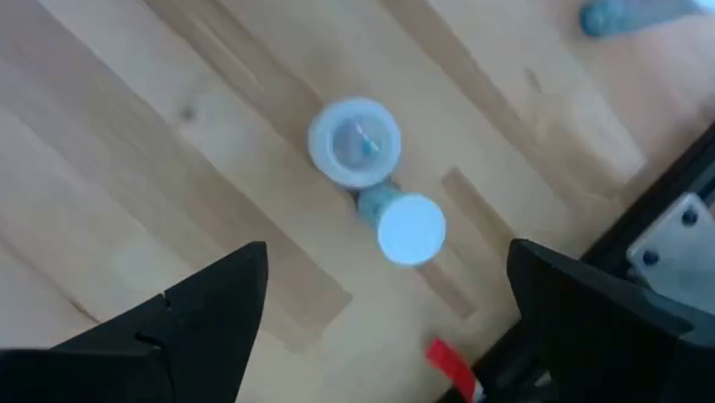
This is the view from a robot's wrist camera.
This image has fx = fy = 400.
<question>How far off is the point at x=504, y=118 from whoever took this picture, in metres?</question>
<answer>~0.209 m</answer>
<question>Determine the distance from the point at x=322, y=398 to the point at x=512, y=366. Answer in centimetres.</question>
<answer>~10.5 cm</answer>
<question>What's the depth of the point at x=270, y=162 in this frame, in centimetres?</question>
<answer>~19.4 cm</answer>
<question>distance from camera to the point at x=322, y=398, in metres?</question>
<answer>~0.219 m</answer>
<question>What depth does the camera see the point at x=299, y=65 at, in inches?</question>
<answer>~7.4 in</answer>
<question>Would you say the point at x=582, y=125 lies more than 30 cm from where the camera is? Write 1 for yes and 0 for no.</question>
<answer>0</answer>
